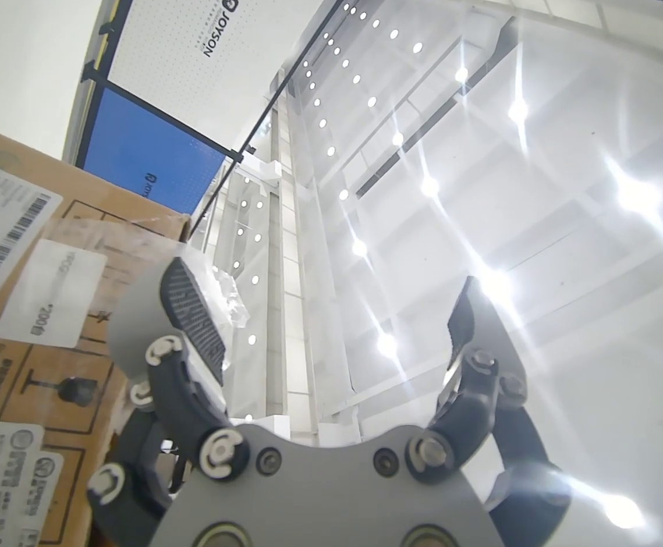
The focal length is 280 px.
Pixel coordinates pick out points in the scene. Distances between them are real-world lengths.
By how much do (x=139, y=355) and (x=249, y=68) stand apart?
230.6 cm

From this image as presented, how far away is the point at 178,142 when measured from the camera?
2128 millimetres

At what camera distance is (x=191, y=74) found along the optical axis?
1.805m

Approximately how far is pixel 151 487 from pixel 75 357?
8.7 cm

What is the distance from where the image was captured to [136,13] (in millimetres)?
1520

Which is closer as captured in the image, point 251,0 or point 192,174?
point 251,0

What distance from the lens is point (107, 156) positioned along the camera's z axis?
2.140 meters

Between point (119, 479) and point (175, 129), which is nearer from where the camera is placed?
point (119, 479)

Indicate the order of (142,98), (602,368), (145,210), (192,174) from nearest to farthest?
(145,210) → (142,98) → (192,174) → (602,368)

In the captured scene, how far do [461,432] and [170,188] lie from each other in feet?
9.400

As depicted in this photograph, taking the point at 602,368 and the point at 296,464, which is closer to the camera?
the point at 296,464

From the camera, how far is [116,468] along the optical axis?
0.067 m

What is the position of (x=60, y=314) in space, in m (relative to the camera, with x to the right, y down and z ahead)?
(-0.127, 0.019, 0.123)

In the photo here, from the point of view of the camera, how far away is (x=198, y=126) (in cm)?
205.7

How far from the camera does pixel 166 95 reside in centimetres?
187.9

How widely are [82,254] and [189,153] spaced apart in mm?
2495

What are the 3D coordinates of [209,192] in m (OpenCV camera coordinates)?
(-1.135, -0.755, 2.545)

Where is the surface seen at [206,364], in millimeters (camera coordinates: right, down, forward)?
(-41, 30, 90)

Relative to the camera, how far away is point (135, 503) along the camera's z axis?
0.063 meters

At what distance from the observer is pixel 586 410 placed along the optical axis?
277.3 centimetres

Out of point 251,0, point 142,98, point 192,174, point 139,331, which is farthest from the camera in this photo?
point 192,174

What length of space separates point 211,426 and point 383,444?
42 mm

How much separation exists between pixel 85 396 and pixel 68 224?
9.0 cm
